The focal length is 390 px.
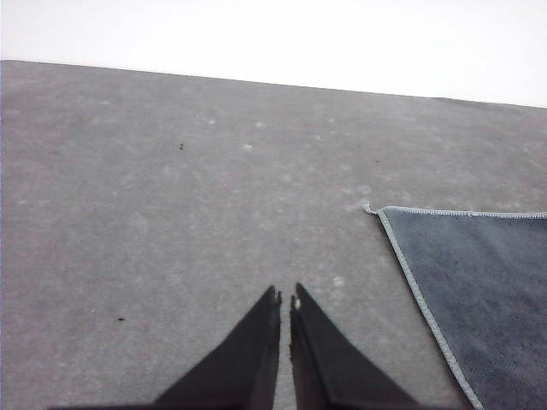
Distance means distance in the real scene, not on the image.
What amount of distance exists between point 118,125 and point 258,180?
205mm

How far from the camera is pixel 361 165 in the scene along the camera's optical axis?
18.65 inches

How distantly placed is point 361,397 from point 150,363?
0.616 feet

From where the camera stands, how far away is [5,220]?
311 mm

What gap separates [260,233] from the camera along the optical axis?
1.110ft

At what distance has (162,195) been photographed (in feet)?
1.211

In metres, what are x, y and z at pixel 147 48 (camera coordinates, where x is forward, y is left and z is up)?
(0.659, 0.231, 0.264)

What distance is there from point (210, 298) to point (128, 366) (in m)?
0.066

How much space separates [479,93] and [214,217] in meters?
0.638

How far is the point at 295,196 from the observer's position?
396 millimetres

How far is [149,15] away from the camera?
62.9cm

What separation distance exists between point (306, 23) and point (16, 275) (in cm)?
57.0

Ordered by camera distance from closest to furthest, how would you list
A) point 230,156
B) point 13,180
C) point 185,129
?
point 13,180 → point 230,156 → point 185,129

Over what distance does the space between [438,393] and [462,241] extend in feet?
0.565

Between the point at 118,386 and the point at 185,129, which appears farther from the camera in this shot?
the point at 185,129

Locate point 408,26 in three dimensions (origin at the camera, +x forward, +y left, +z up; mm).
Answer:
(672, -213, 306)

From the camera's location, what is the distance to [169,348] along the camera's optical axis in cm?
23.4

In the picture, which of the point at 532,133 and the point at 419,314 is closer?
the point at 419,314

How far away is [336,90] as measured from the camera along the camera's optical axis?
0.726m

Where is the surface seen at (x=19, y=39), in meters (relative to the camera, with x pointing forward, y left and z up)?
(0.632, 0.433, 0.269)

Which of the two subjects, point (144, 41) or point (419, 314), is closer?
point (419, 314)

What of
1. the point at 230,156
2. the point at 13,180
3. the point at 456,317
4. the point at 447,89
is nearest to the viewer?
the point at 456,317

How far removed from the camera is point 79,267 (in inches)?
10.98
